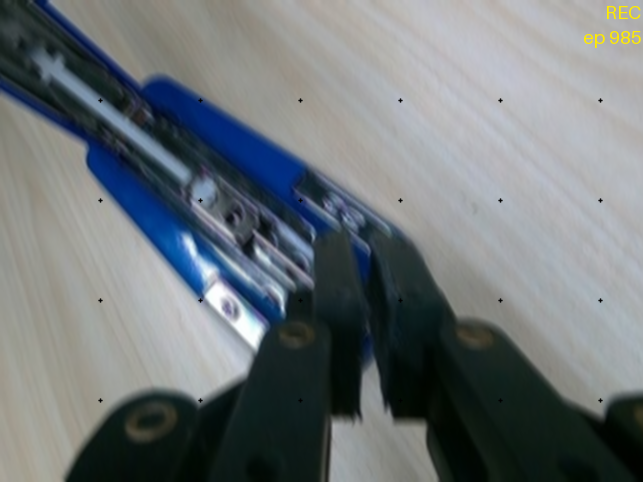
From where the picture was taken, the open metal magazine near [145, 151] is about 14.2 centimetres away.
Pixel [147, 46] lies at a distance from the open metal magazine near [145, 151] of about 8.0 centimetres.
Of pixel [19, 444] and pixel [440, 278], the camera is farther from pixel [19, 444].
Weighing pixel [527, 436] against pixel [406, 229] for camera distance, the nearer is pixel [527, 436].
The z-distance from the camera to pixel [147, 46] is 19.3 centimetres.
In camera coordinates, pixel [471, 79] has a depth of 15.0 centimetres.
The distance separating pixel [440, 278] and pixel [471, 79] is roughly 7.1 centimetres.
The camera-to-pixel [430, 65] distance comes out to 15.5 centimetres.
